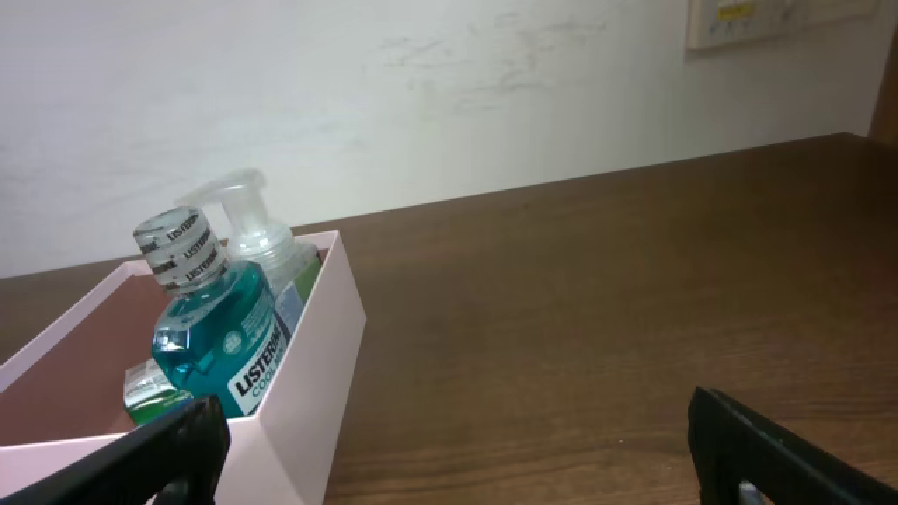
How far across, left or right, is the mouthwash bottle near <211, 330> from the jaws? (Unit: inches) Answer in JSON. Positive means right. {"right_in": -4.4}
Distance from the jaw tips to the mouthwash bottle near <211, 330> along the approach axis? (Unit: inches) Answer in JSON. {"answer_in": 4.3}
